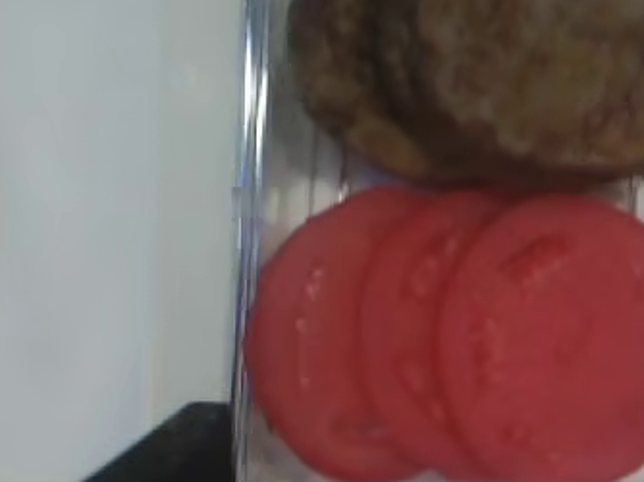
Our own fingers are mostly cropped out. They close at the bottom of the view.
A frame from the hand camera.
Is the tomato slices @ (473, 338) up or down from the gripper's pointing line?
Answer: Go down.
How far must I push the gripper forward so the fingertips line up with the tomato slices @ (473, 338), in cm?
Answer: 12.4 cm or so.
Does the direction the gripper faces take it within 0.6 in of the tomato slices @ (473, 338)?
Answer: No.
